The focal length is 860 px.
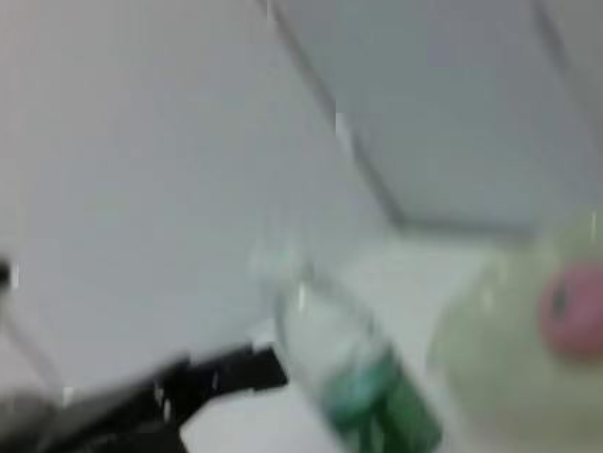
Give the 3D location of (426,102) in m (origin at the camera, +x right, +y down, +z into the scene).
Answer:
(0.100, -0.100, 0.690)

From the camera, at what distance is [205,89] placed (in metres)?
0.790

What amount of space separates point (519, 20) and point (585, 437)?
0.262 meters

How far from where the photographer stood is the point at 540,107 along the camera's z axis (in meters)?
0.581

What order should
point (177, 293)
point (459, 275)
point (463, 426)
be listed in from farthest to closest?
point (177, 293) > point (459, 275) > point (463, 426)

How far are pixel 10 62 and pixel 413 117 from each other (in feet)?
1.102

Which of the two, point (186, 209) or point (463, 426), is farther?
point (186, 209)

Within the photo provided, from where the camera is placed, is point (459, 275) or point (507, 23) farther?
point (459, 275)

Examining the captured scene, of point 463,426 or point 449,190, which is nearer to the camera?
point 463,426

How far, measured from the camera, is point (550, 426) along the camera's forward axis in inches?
18.23

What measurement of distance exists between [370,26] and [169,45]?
0.627 feet

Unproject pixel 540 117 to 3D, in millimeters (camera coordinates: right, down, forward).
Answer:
(164, -75, 587)

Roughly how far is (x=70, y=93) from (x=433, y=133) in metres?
0.310

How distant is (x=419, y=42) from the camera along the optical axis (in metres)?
0.649

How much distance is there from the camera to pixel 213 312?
831mm

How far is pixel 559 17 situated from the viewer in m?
0.516

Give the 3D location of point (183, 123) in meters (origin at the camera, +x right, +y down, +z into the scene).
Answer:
(-0.106, -0.093, 0.788)

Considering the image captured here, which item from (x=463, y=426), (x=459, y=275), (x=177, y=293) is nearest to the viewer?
(x=463, y=426)

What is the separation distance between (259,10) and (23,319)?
34.5cm

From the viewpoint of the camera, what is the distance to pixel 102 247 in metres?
0.782

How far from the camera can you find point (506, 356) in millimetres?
507

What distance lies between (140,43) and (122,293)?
0.734 feet

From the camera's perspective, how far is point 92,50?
0.752m
